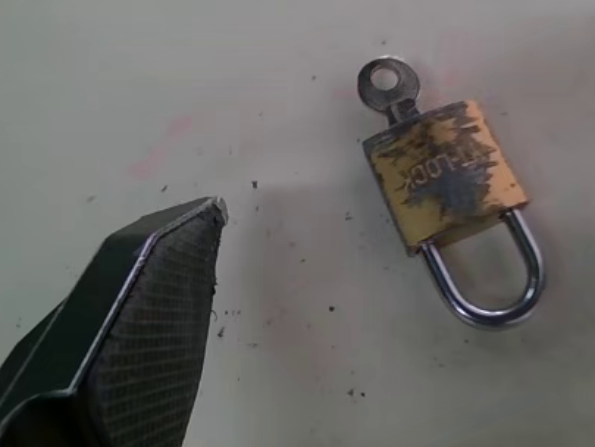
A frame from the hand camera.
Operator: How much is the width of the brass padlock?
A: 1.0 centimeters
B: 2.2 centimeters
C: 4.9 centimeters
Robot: B
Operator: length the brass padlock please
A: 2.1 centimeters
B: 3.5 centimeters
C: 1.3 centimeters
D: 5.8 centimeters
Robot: D
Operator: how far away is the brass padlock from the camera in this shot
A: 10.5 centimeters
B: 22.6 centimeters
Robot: A
